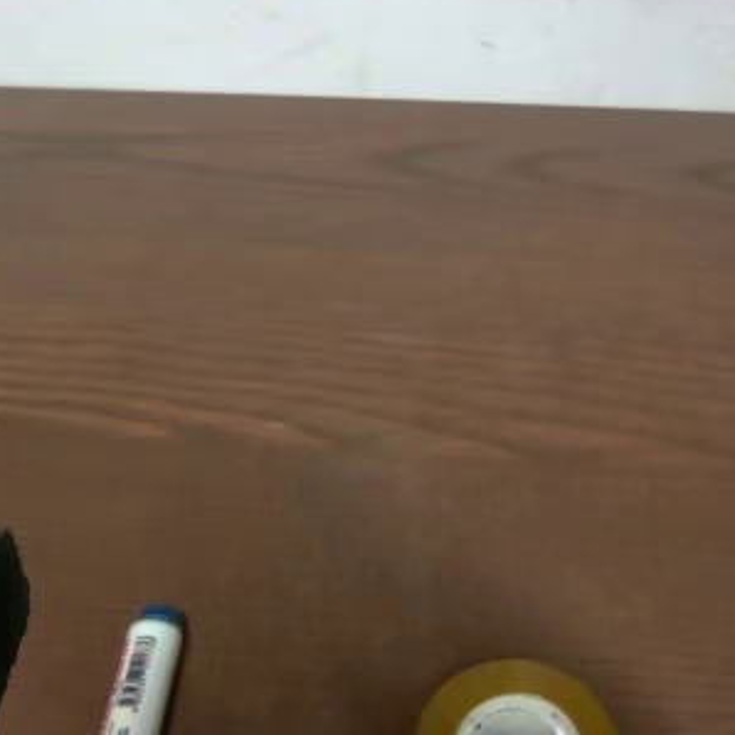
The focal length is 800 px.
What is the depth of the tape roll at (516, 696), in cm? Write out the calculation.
Real size ~ 4.4 cm
Opposite edges: (432, 696), (595, 696)
Size in the image = 595 - 432 = 163 px
Depth = focal length * real size / size in the image = 800 * 4.4 / 163 = 21.6 cm
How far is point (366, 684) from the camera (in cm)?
23.6
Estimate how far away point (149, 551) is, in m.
0.274
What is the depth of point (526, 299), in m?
0.393
